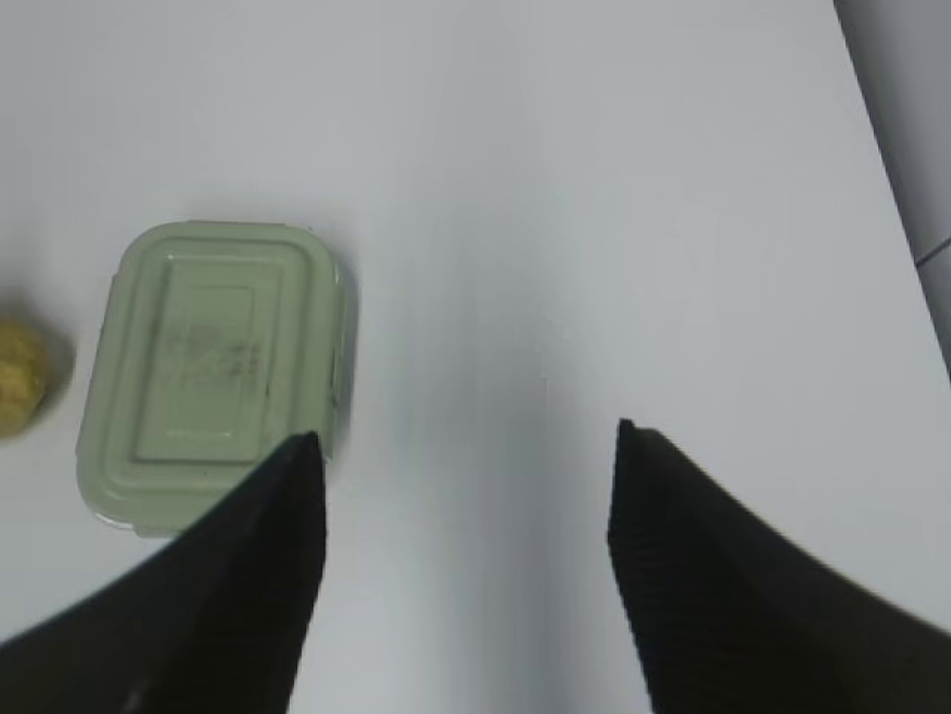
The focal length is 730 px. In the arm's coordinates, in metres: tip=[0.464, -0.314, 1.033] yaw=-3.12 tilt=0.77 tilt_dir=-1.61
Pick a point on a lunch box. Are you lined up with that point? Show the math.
Lunch box: pixel (216, 374)
Spot straight below the gripper: (430, 554)
Error right in the image ≈ -0.095 m
Error up in the image ≈ 0.073 m
Image right, in the arm's axes = (cos(yaw), sin(yaw)) = (cos(-3.12), sin(-3.12)) = (-1.000, -0.022)
Image up, in the arm's axes = (-sin(yaw), cos(yaw)) = (0.022, -1.000)
Move = error right × image right + error up × image up = -0.095 × (-1.000, -0.022) + 0.073 × (0.022, -1.000) = (0.097, -0.071) m
Target = tip + move = (0.464, -0.314) + (0.097, -0.071) = (0.561, -0.385) m
Length of the move = √(0.097² + (-0.071)²) = 0.120 m
Lined up (within 0.02 m)? 0.120 ≥ 0.02, so no
